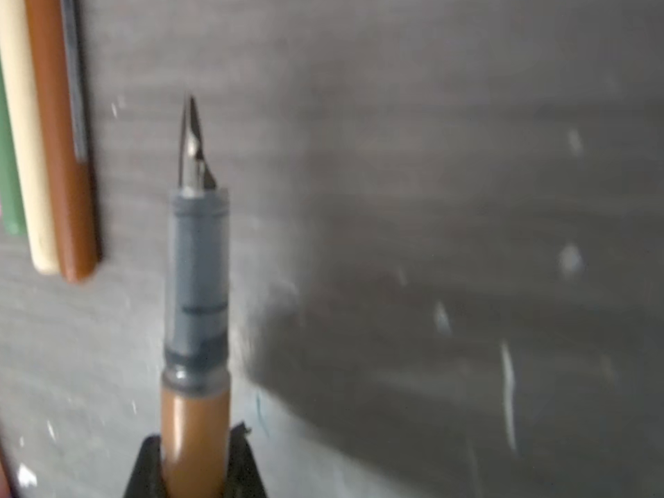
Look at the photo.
In terms of distance to the camera, which is greater: the surface at (619, 220) or the surface at (284, 384)?
The surface at (284, 384)
Where along the depth axis is the surface at (551, 80), counting from the camera? Measure in cm. Don't use digits.
Eight centimetres
I'd like to know which is nearer the camera: the surface at (186, 252) or the surface at (411, 210).
The surface at (186, 252)
Can you measure the surface at (284, 384) to the surface at (186, 252)? Measure in cm. Don't use digits.
Five centimetres
